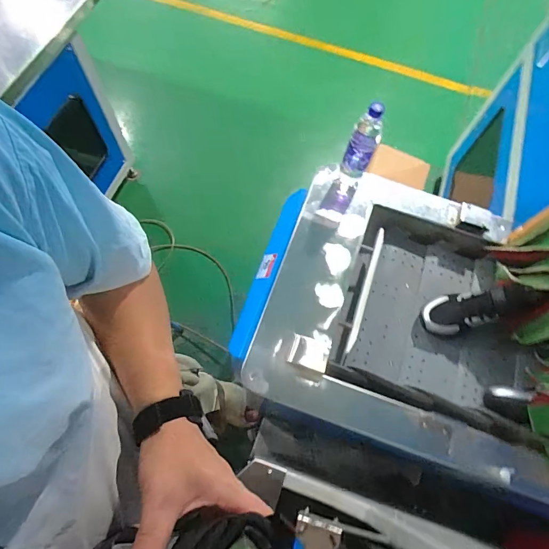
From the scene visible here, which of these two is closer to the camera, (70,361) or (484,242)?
(70,361)

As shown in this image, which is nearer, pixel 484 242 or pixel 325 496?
pixel 325 496

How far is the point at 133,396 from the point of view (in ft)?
1.22

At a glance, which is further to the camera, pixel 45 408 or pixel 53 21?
pixel 53 21

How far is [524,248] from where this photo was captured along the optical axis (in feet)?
2.84

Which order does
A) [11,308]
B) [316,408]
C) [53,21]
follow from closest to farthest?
[11,308], [316,408], [53,21]

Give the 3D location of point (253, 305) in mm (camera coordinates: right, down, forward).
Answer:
(-48, 73, 901)

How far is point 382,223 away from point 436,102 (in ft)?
4.25

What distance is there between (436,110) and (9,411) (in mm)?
2168

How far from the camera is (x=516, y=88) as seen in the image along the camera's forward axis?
4.153ft

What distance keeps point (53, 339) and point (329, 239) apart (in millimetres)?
721

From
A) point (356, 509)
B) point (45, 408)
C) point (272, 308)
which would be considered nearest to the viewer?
point (45, 408)

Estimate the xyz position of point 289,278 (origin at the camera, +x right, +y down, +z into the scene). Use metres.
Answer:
(0.036, 0.010, 0.913)

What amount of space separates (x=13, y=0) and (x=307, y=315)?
3.972ft

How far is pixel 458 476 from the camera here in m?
0.97

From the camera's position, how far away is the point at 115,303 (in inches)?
15.96

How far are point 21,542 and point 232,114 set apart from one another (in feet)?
6.85

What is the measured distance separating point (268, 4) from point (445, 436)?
7.089 feet

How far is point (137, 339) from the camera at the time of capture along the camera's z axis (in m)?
0.39

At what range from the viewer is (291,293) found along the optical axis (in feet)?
2.94

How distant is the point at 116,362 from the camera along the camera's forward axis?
1.279 feet

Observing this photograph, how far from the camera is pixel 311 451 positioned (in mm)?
1250

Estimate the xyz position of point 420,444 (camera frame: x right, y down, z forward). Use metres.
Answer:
(0.282, 0.330, 0.744)
